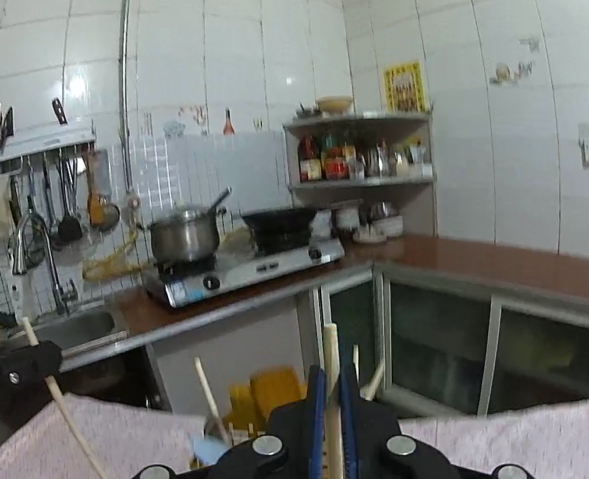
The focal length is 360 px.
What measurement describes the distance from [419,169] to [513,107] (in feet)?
1.889

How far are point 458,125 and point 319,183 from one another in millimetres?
749

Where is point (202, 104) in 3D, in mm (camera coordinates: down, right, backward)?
(-629, -426, -1544)

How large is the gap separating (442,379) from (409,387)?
0.189 m

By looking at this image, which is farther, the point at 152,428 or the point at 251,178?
the point at 251,178

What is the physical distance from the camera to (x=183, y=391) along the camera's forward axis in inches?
40.10

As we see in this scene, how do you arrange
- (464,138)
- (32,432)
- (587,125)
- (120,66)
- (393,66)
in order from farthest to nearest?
1. (393,66)
2. (464,138)
3. (120,66)
4. (587,125)
5. (32,432)

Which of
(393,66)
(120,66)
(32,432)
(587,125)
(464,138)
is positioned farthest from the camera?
(393,66)

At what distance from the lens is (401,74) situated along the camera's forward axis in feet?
5.822

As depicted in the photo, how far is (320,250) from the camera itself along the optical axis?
4.407 ft

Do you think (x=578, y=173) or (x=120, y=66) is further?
(x=120, y=66)

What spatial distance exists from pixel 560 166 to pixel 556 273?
1.709 feet

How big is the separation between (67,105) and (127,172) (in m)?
0.409

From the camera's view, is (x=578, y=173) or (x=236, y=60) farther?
(x=236, y=60)

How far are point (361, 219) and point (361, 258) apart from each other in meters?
0.496

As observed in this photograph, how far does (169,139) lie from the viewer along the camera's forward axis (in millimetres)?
1467

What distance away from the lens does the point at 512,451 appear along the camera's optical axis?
34.3cm

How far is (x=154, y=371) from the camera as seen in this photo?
0.916 metres

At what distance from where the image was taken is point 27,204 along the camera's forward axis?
109.5cm

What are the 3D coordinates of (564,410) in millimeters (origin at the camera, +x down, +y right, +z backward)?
(247, 408, -385)

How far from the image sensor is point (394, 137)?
1.826m

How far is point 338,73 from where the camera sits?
2.002 m

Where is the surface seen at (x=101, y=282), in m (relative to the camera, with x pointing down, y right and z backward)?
(0.151, -0.788, -1.308)
